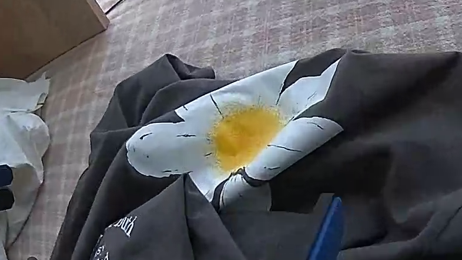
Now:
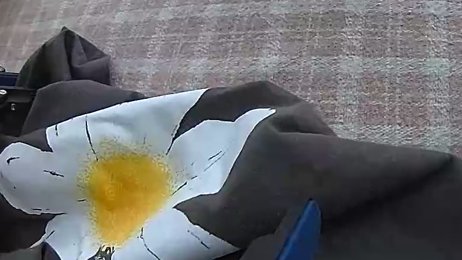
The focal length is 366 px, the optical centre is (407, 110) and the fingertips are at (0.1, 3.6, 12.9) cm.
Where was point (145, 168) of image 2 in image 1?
[261, 116]
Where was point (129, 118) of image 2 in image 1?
[245, 87]
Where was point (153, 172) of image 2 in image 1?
[267, 117]
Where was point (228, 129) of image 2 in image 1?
[317, 80]
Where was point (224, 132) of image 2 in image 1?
[315, 83]
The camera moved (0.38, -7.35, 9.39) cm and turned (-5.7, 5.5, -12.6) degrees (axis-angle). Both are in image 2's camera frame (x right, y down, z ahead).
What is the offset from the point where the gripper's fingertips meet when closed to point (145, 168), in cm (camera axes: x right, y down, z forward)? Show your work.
In image 1: (261, 116)
Lens distortion: too large to triangulate
Depth ≈ 14.8 cm
Right of the camera ≈ -13.2 cm
Down from the camera ≈ 2.9 cm
From the fingertips = (right, down, depth) − fingertips = (-13.2, 2.9, 14.8) − (0.1, 3.6, 12.9) = (-13.3, -0.7, 1.9) cm
Between the fingers? no
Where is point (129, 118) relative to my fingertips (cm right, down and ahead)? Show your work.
In image 1: (245, 87)
Lens distortion: too large to triangulate
Depth ≈ 14.6 cm
Right of the camera ≈ -14.1 cm
Down from the camera ≈ 0.4 cm
From the fingertips = (right, down, depth) − fingertips = (-14.1, 0.4, 14.6) − (0.1, 3.6, 12.9) = (-14.2, -3.2, 1.7) cm
Between the fingers? no
